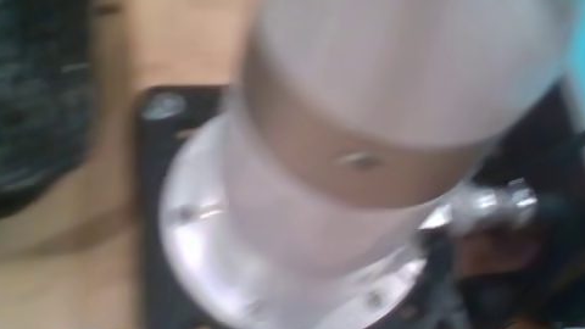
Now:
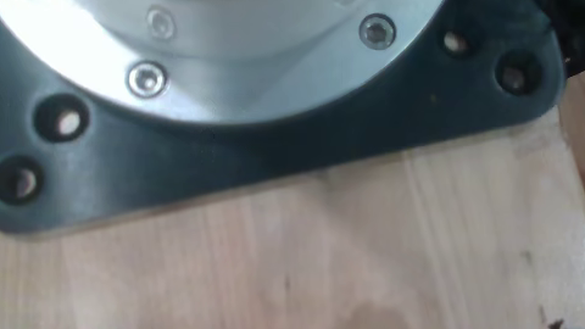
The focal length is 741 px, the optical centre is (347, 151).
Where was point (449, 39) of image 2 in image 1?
[408, 310]
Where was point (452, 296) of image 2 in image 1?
out of view
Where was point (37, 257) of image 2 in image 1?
out of view
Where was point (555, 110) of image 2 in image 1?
out of view
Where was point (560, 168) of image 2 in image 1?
out of view
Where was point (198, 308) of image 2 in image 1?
out of view
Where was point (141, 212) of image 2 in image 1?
out of view
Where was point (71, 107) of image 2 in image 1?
[198, 326]
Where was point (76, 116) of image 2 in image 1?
out of view
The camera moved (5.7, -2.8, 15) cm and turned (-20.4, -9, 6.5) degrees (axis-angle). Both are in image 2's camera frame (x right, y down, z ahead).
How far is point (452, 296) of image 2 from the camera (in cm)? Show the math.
Same point in image 1: out of view, so can't triangulate
Depth by eye ≈ 18.8 cm
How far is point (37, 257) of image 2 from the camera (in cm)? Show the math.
Same point in image 1: out of view, so can't triangulate
Depth by eye ≈ 17.9 cm
